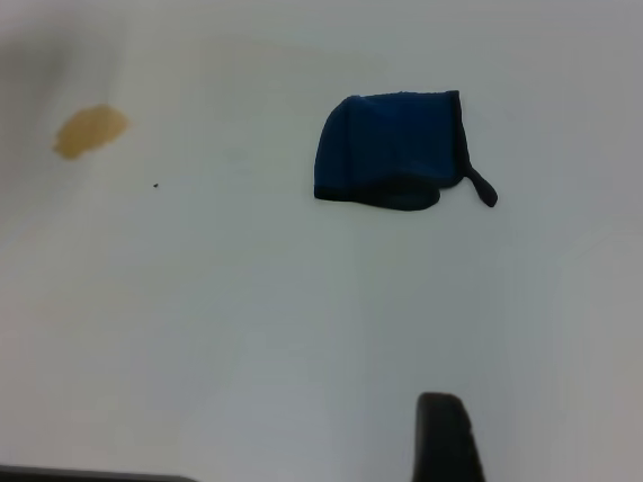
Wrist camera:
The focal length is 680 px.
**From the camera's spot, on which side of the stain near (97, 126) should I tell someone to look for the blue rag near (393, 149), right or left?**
right

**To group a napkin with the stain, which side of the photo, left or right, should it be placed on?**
left

